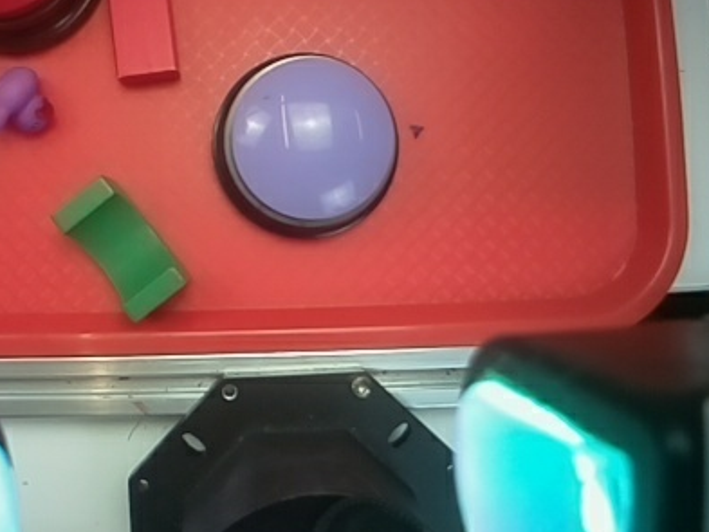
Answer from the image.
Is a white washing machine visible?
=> no
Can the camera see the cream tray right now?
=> no
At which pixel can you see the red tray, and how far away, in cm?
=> 543,139, 31.6 cm
